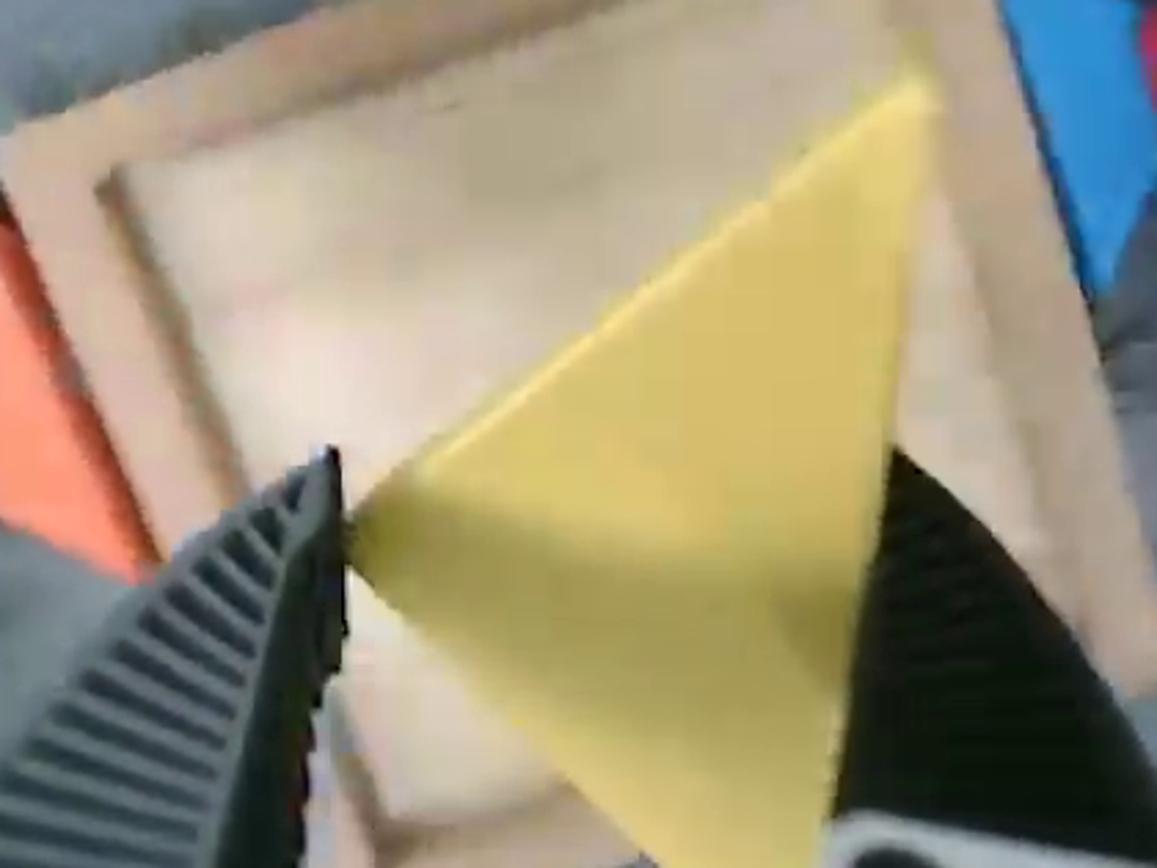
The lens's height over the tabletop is 16.7 cm.
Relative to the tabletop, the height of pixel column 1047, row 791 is 9.1 cm.
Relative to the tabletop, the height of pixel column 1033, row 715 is 8.4 cm.
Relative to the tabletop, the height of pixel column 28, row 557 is 0.0 cm.
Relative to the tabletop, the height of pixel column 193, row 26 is 0.0 cm.
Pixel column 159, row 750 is 8.5 cm above the tabletop.
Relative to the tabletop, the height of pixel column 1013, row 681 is 8.1 cm.
